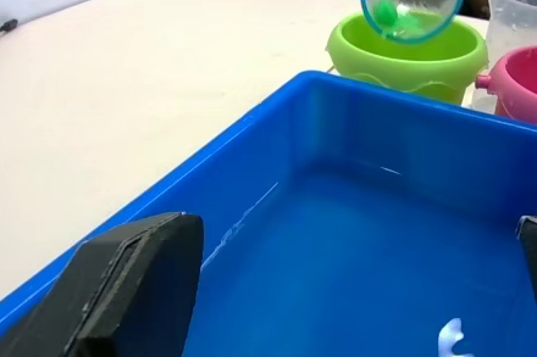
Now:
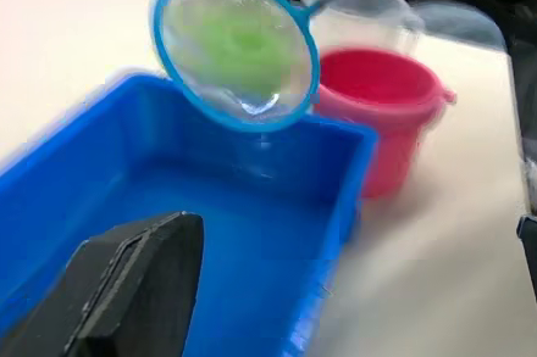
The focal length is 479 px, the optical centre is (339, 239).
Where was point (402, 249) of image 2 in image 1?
out of view
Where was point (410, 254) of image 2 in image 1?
out of view
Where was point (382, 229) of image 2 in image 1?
out of view
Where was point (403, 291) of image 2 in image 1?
out of view
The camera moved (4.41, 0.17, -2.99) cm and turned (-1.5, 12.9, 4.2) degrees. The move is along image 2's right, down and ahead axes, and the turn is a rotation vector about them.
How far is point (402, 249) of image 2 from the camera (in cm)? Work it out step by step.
In image 1: out of view, so can't triangulate
Depth: about 33.6 cm
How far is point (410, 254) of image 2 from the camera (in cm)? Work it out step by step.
In image 1: out of view, so can't triangulate
Depth: about 33.3 cm
